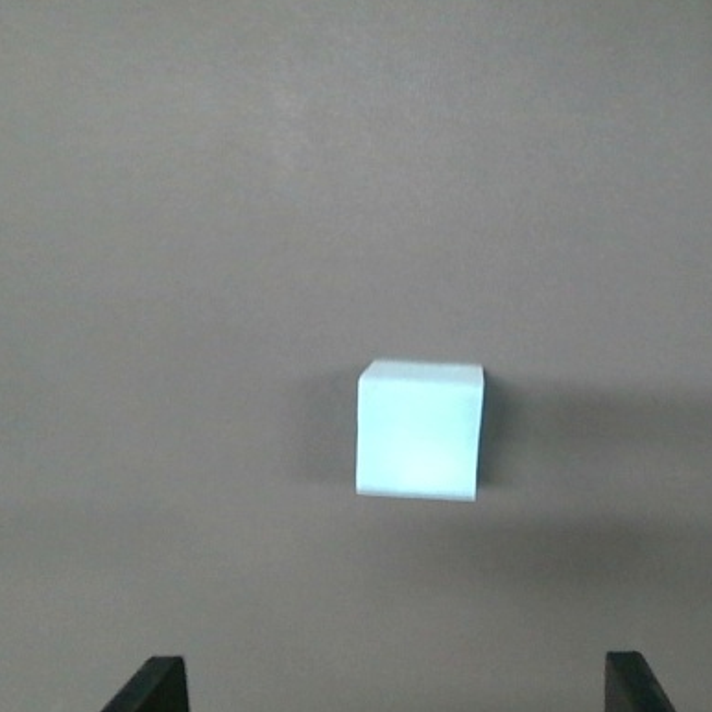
Is the light blue block near (421,412) less than 300 mm away from the gripper tips or not? Yes or no?
Answer: Yes.
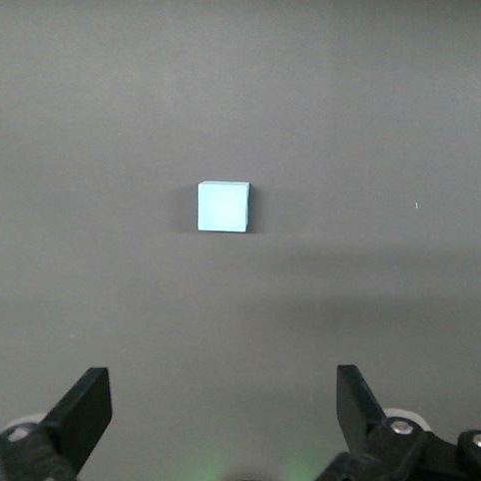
Is the light blue block near (222,200) less than 200 mm away from the gripper tips or not? Yes or no?
Answer: No.
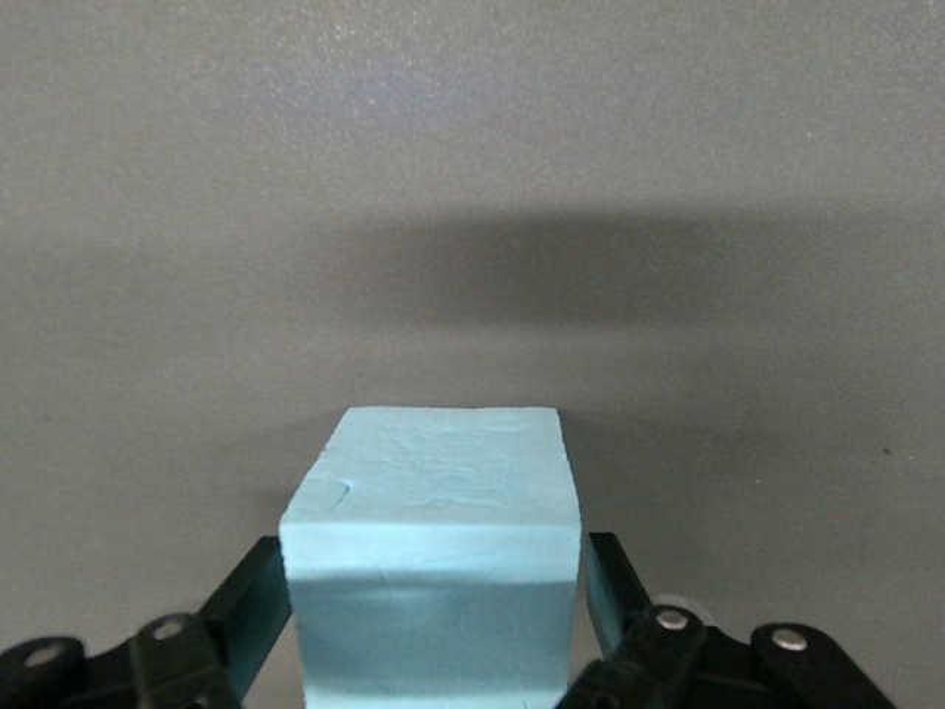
Is the light blue block near (431,525) less than 30 mm away from the gripper tips or not? Yes or no?
Answer: No.
